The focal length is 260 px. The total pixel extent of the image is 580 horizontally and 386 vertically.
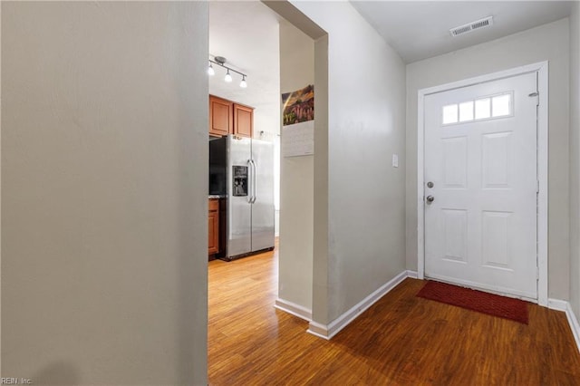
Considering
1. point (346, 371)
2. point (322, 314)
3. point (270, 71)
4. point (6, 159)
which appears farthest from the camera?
point (270, 71)

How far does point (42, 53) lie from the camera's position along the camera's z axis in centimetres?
72

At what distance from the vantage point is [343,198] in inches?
77.3

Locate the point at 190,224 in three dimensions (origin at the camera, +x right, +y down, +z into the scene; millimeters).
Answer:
(-400, 126, 1047)

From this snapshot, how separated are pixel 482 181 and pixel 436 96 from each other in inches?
41.0

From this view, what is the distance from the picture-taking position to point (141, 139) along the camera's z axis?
916mm

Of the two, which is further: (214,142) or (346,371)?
(214,142)

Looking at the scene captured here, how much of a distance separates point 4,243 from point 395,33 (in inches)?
118

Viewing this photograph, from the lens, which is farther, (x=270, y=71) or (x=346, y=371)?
(x=270, y=71)

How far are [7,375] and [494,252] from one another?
3.32 meters

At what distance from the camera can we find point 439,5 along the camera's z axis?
6.81 feet

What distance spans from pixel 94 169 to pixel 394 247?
8.94ft

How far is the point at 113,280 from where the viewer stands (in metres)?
0.85

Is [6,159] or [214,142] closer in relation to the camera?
[6,159]

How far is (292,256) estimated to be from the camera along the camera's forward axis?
2.21 meters

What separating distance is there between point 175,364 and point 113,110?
951 millimetres

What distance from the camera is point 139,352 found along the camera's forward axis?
90 centimetres

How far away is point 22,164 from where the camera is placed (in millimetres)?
684

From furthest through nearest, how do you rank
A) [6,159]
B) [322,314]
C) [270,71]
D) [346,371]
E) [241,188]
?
[241,188] → [270,71] → [322,314] → [346,371] → [6,159]

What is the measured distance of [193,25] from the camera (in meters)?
1.05

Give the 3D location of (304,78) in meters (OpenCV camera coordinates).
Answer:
(0.11, -0.93, 2.10)

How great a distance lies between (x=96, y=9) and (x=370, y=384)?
6.42 ft

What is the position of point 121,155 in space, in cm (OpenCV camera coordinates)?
(-56, -13, 87)
